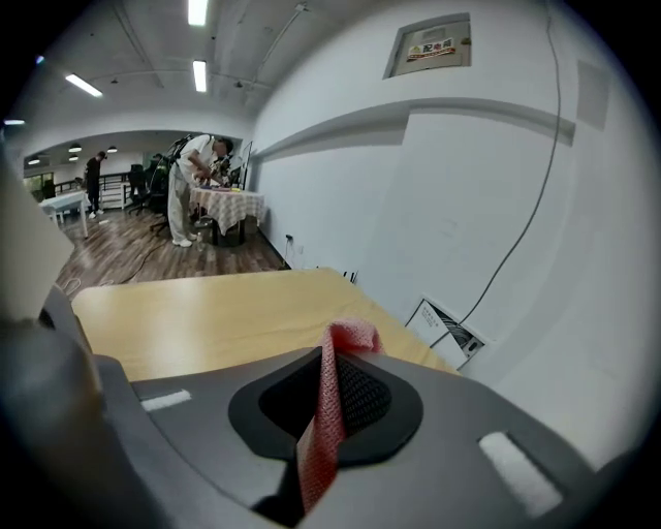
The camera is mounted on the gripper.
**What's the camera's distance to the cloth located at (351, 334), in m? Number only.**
0.108

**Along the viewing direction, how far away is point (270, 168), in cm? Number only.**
213.8

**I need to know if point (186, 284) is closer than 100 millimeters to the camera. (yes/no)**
No

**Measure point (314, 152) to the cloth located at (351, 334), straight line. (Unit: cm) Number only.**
158.4

